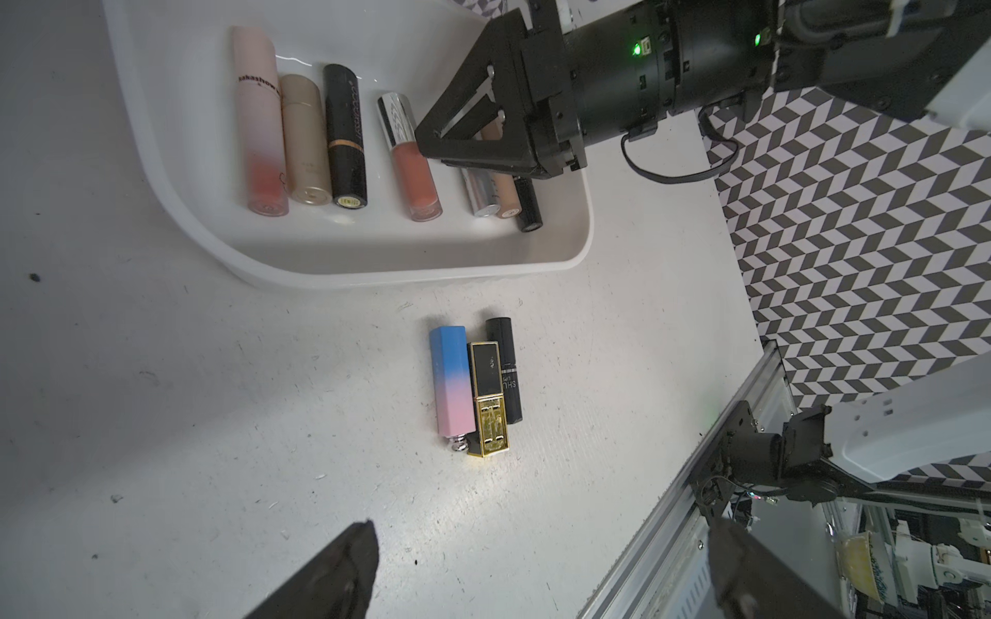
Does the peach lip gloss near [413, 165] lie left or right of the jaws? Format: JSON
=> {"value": "left"}
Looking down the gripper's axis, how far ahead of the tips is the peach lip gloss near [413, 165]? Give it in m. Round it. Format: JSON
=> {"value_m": 0.21}
